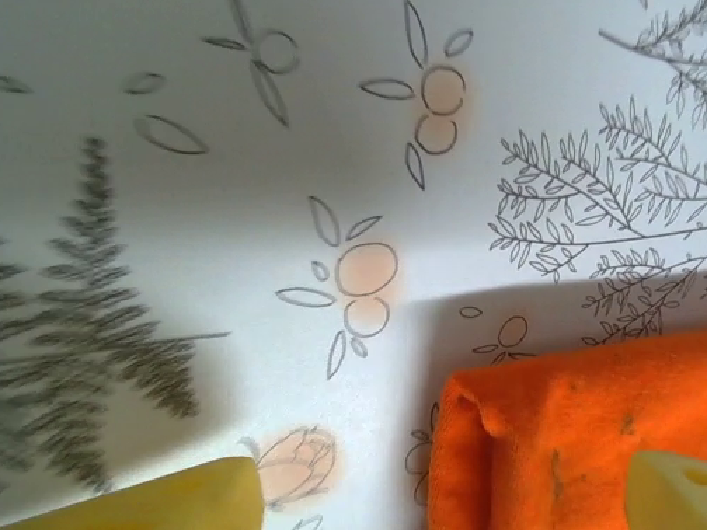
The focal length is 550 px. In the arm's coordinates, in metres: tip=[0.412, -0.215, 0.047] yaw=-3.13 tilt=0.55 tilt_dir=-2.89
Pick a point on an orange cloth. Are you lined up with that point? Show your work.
Orange cloth: pixel (536, 439)
Spot straight below the gripper: (373, 401)
Gap right in the image ≈ 0.024 m
Gap up in the image ≈ -0.004 m
Image right, in the arm's axes = (cos(yaw), sin(yaw)) = (cos(-3.13), sin(-3.13)) = (-1.000, -0.012)
Image up, in the arm's axes = (-sin(yaw), cos(yaw)) = (0.012, -1.000)
Move = gap right × image right + gap up × image up = 0.024 × (-1.000, -0.012) + (-0.004) × (0.012, -1.000) = (-0.024, 0.004) m
Goal = tip + move = (0.412, -0.215) + (-0.024, 0.004) = (0.388, -0.211) m
Length of the move = √((-0.024)² + 0.004²) = 0.024 m
Lined up (within 0.02 m)? 0.024 ≥ 0.02, so no
